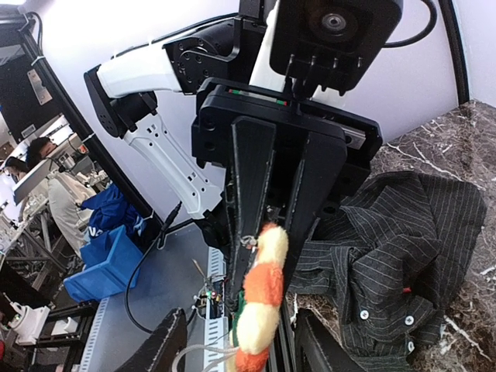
the garment at (x=388, y=260) sideways correction - Right 16.0 centimeters.
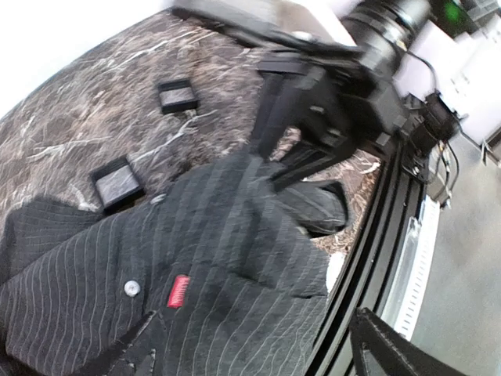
the small black box at (x=117, y=184) sideways correction - Left 19.7 centimeters.
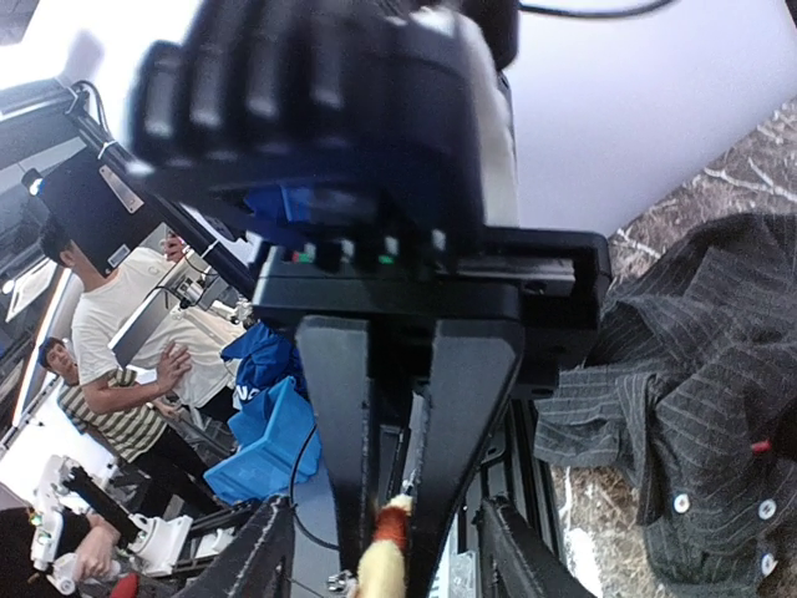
the garment at (x=681, y=389) sideways correction - Right 17.7 centimeters.
